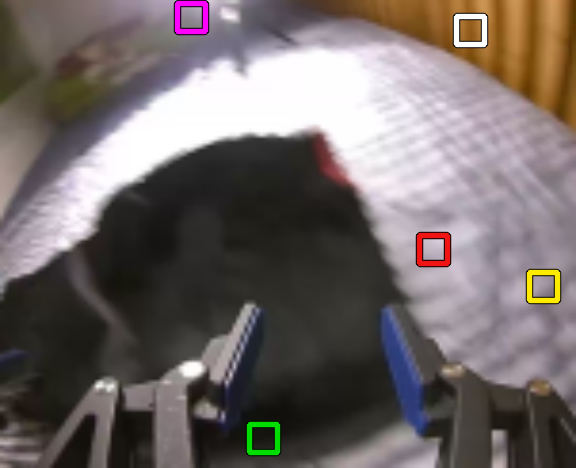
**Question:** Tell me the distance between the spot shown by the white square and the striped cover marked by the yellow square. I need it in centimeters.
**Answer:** 35.9

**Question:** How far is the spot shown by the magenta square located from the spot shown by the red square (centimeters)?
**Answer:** 122.4

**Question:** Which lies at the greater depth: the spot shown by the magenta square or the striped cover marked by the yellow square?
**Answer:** spot shown by the magenta square

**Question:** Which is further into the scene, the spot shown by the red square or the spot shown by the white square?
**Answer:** spot shown by the white square

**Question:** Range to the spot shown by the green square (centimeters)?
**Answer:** 15.1

